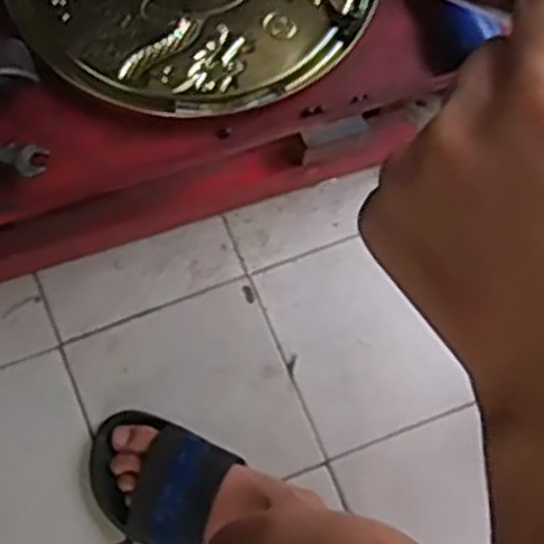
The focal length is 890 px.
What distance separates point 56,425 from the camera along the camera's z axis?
837 mm

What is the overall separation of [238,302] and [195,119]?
13.36 inches

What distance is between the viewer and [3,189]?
0.569m

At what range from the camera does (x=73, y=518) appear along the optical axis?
814mm

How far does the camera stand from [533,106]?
0.696ft

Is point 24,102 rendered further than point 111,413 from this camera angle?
No

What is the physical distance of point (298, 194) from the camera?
0.932m

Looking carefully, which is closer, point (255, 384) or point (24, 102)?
point (24, 102)

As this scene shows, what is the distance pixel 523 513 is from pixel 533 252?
7.6 cm

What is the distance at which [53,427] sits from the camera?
0.837 meters

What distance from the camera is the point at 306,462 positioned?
0.848 m

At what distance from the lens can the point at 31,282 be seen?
2.887 ft

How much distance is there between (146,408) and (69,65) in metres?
0.376

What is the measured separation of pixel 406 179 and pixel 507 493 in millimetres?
93

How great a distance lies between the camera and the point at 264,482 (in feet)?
2.462

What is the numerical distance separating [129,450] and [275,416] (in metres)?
0.146

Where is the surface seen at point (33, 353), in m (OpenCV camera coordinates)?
(-0.235, 0.080, 0.856)

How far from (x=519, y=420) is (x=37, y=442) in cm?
66.1

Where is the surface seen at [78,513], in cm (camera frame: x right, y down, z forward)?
(-18.1, 22.6, 81.6)

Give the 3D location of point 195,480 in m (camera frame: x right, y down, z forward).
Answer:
(-0.069, 0.187, 0.788)
